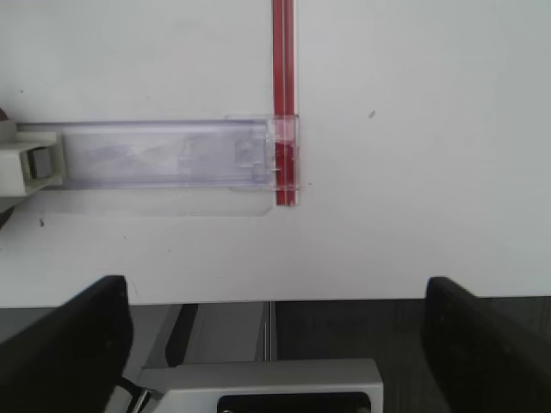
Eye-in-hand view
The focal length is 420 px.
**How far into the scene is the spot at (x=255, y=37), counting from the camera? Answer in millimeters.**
Depth: 202 mm.

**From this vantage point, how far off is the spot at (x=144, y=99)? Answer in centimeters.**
It's roughly 20.7 cm from the lens.

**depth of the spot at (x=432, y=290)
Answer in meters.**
I'd say 0.112 m.

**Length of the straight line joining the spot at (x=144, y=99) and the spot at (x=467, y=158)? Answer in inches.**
The distance is about 6.6 in.

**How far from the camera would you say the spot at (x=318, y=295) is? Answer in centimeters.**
It's 23.7 cm away.

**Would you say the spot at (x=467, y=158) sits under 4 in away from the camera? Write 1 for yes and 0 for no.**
0

